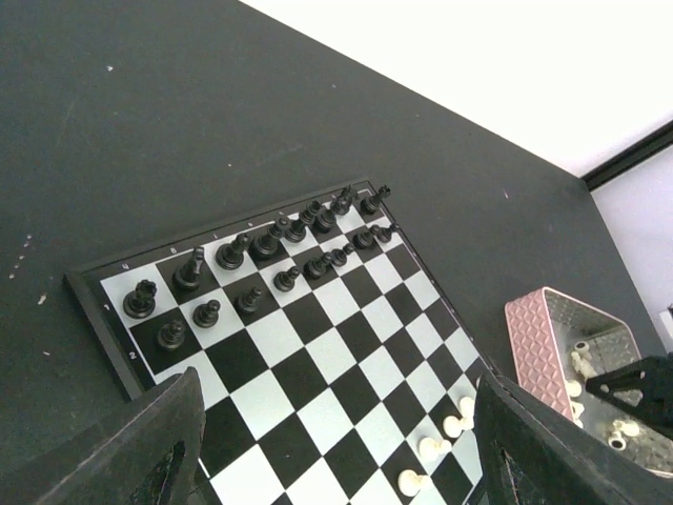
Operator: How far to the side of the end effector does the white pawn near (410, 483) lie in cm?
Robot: 4.7 centimetres right.
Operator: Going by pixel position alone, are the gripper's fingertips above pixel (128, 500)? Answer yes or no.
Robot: Yes.
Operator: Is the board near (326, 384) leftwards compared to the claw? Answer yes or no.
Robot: Yes.
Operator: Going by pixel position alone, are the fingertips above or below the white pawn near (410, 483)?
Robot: Above.
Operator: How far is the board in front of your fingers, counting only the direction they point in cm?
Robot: 14.6 centimetres.
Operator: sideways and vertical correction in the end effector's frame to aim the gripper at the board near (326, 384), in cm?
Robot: 1.1 centimetres left / 13.3 centimetres down.
